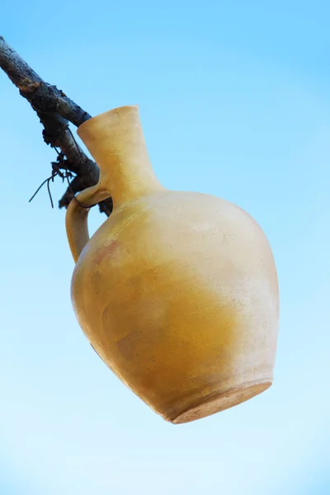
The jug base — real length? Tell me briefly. Roughly 0.10 m at its longest.
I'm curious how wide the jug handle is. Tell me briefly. Roughly 0.02 m.
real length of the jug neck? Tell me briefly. Approximately 0.09 m.
